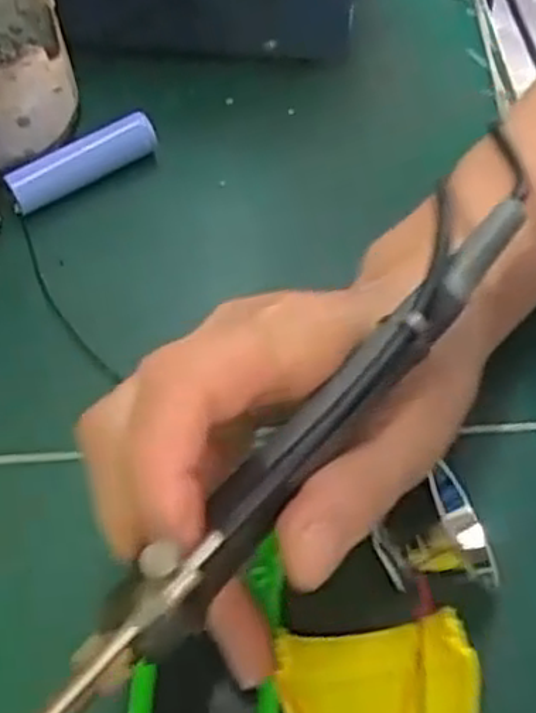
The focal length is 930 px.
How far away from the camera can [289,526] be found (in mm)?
218

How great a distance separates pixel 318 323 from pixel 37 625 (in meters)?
0.142

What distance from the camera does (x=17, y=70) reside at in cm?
35.2

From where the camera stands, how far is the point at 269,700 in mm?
257

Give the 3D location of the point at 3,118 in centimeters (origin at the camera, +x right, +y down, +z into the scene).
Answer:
(-10.5, -9.5, 36.0)

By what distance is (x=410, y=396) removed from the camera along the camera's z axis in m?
0.248

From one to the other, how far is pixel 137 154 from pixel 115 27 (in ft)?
0.219

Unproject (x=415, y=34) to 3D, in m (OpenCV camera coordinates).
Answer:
(0.069, -0.151, 0.434)

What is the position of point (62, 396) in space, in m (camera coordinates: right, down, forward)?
(-0.075, 0.015, 0.336)

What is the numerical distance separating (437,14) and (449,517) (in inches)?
10.28

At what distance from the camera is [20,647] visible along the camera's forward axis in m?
0.294

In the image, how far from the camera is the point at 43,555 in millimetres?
308

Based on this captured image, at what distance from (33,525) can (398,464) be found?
13.5 centimetres

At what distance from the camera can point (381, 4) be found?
1.459 feet

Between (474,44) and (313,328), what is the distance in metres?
0.258

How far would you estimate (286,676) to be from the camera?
257 mm

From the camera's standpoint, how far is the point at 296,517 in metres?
0.218
